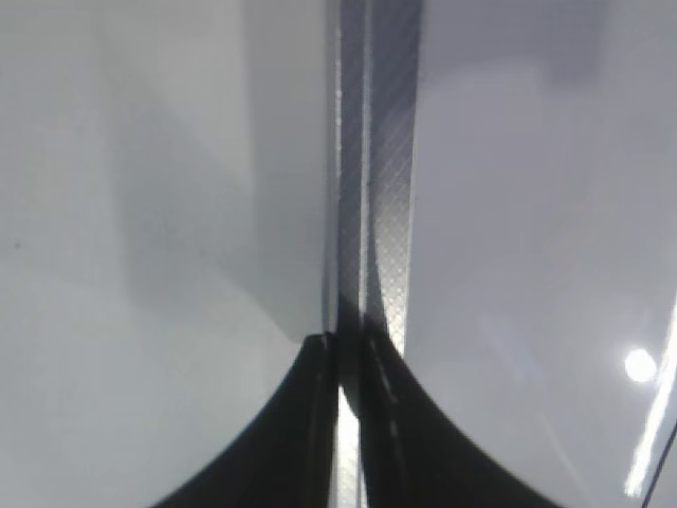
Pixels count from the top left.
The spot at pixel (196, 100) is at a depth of 11 cm.
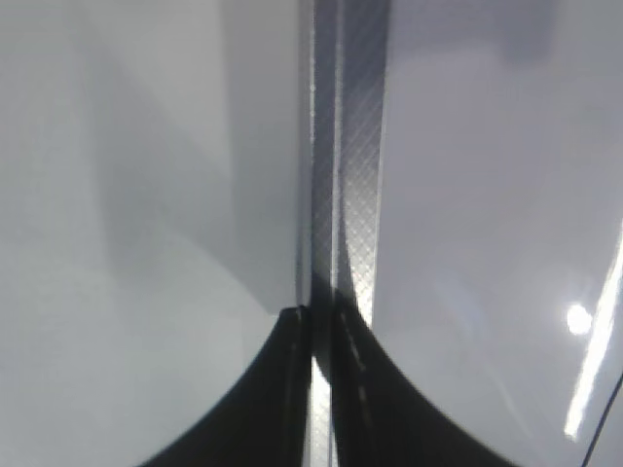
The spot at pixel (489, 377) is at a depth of 15 cm.
